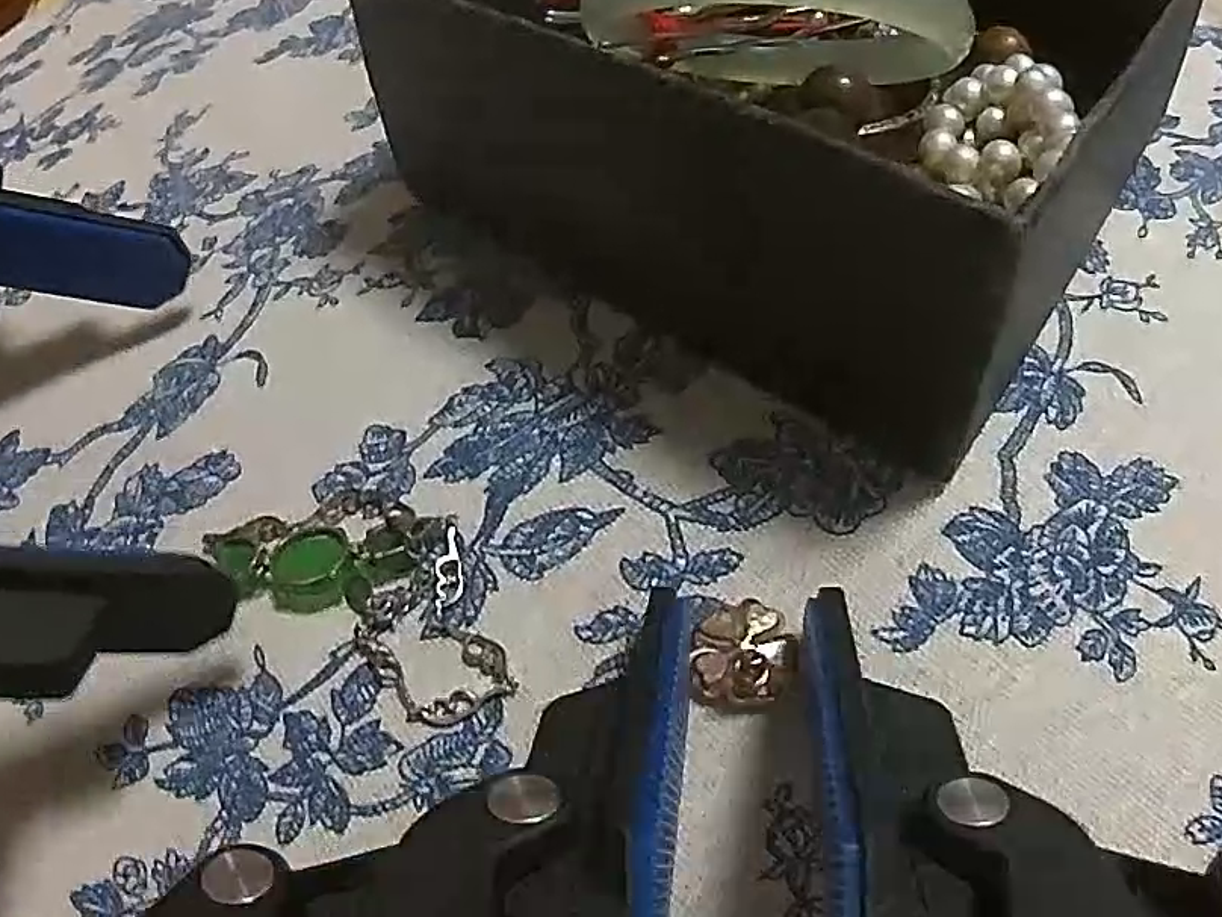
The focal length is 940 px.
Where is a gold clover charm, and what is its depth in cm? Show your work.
Location: (744, 658)
Edges: (742, 601), (742, 708)
Size in the image = 708 - 601 = 107 px
Physical size ~ 1.5 cm
Depth = focal length * physical size / size in the image = 940 * 1.5 / 107 = 13.2 cm
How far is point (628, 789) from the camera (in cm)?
8.3
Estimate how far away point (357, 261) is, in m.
0.179
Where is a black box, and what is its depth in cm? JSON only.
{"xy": [752, 220], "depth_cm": 12.7}
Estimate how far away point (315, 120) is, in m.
0.211
